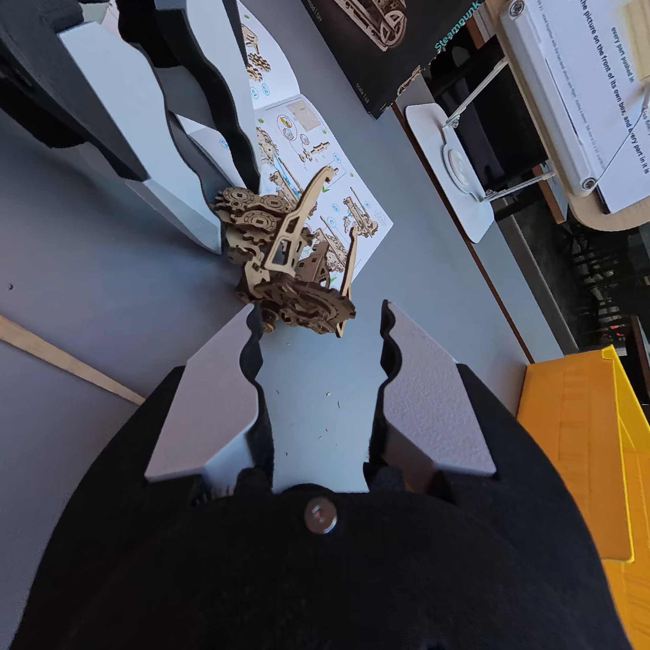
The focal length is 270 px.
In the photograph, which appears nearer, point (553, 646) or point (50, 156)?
point (553, 646)

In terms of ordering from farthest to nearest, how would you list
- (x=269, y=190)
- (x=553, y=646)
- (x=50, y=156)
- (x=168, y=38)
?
(x=269, y=190)
(x=50, y=156)
(x=168, y=38)
(x=553, y=646)

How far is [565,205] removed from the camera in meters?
1.413

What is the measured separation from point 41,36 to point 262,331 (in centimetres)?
10.8

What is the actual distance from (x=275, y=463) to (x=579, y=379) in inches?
16.11

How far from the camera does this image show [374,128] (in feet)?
1.074

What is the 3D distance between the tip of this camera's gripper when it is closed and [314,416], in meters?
0.084

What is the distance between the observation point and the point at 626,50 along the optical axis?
0.265m

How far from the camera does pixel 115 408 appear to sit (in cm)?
12.5

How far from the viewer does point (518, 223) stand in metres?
3.557

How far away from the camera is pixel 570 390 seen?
350mm

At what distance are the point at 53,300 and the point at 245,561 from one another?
0.141 meters

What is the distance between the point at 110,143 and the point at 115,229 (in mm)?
62

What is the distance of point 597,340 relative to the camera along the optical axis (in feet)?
12.440

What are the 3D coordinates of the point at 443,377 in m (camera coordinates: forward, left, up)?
(0.086, -0.037, -0.017)

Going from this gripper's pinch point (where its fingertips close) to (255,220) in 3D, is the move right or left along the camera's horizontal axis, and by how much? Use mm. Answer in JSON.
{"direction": "left", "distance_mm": 40}

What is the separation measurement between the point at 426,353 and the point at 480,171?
139.7 cm

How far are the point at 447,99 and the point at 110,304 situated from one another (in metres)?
1.413

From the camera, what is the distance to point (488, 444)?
0.217 ft

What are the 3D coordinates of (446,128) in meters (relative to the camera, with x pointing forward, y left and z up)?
(0.446, -0.198, 0.322)

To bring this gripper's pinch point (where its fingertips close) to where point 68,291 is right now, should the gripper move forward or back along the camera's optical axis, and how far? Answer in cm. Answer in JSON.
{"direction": "back", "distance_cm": 2.8}

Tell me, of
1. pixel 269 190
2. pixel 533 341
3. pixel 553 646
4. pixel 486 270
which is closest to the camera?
pixel 553 646

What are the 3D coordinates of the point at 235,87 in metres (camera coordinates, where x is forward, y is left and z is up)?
(0.133, 0.044, 0.116)

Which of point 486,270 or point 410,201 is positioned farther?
point 486,270

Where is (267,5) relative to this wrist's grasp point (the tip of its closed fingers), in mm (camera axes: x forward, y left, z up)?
(107, 53, 292)

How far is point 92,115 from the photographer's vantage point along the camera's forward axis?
0.087 m

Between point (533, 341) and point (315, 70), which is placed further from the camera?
point (533, 341)
